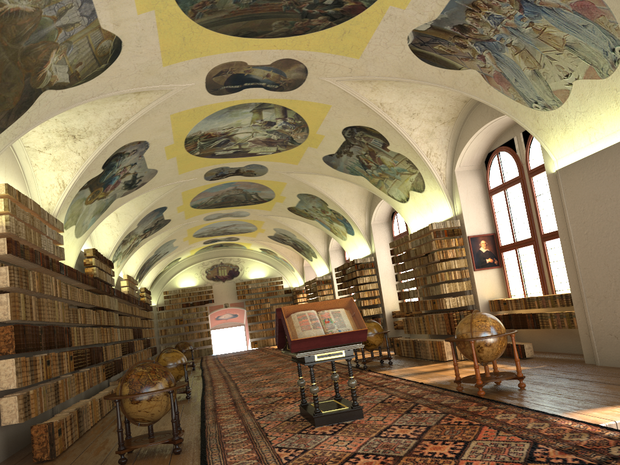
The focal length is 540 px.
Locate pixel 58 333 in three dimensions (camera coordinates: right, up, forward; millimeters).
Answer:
(-5378, -1938, 11475)

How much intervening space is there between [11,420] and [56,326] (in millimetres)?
2936

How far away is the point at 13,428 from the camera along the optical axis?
10.1 m

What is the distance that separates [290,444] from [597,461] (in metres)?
3.92

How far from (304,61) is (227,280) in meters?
28.4

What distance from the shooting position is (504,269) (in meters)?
15.0

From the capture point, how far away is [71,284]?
1476cm

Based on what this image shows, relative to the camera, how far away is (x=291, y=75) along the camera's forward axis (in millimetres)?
12852

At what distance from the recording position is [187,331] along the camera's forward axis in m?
37.2

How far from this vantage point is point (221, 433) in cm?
905

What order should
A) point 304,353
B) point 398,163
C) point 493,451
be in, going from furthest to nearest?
point 398,163 → point 304,353 → point 493,451

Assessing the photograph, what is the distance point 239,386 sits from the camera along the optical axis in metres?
15.6

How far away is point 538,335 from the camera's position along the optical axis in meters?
13.9

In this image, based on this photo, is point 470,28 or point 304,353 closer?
point 304,353

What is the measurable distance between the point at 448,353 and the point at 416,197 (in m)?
5.17

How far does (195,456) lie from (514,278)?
10.2 meters

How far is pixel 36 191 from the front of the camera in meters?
13.0

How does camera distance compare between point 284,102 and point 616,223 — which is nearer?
point 616,223

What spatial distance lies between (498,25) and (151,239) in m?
21.7

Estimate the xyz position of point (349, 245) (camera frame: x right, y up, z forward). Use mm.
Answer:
(1857, -108, 25526)

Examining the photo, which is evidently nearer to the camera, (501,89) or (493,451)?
(493,451)

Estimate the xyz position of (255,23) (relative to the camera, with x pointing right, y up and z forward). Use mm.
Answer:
(-1054, 4279, 10444)

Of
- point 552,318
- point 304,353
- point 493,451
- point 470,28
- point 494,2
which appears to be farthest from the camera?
point 552,318
